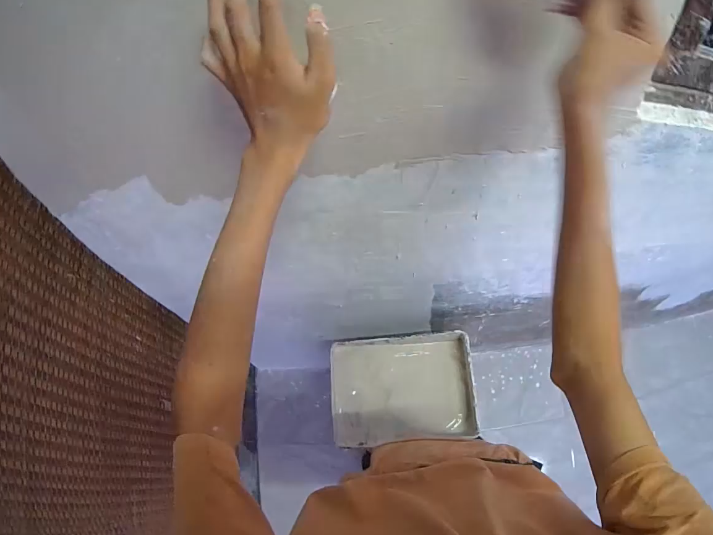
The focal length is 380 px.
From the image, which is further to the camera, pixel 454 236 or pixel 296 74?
pixel 454 236

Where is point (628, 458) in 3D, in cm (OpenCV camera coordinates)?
(18.7, 14.4, 19.5)

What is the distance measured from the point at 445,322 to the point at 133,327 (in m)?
0.908

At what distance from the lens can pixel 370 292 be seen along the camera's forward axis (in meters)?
0.825

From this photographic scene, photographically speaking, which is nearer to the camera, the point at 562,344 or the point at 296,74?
the point at 296,74

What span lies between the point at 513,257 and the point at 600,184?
475mm

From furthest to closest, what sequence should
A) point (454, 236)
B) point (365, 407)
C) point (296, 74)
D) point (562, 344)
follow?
point (365, 407) > point (454, 236) > point (562, 344) > point (296, 74)

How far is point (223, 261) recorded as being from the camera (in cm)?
27.9

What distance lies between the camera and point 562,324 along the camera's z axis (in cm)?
29.9

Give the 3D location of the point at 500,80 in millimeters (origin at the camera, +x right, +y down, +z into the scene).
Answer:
(139, -188, 326)

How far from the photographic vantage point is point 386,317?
3.191 ft

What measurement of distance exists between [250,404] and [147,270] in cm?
98.2

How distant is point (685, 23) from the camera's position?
237mm

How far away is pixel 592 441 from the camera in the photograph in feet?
0.815

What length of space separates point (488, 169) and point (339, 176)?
0.193 m

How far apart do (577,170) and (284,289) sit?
0.682 meters

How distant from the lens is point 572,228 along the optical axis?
270 mm

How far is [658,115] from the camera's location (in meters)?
0.338

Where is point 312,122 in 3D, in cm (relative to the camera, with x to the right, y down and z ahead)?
(-3.6, -10.8, 27.0)

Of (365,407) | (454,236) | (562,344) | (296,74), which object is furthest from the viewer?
(365,407)

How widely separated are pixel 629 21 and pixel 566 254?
7.77 inches

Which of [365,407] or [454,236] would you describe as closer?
[454,236]

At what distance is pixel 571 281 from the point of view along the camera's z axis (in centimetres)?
28.2
